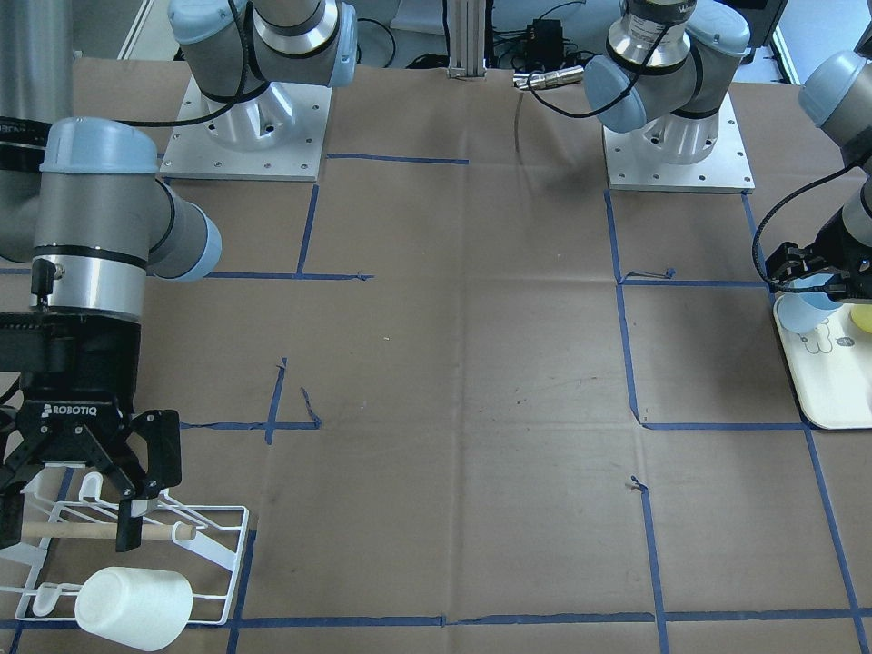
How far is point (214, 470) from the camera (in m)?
0.807
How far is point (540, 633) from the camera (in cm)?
73.2
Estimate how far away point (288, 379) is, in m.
0.877
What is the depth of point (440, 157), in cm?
109.4
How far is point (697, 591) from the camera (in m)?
0.764
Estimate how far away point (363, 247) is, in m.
0.994
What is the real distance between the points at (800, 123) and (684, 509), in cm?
78.7
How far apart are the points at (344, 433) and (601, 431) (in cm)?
34.5
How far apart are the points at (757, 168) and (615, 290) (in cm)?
38.3
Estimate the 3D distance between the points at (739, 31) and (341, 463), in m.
0.833
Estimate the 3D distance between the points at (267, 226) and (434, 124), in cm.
34.7
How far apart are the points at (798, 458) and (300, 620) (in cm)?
66.5
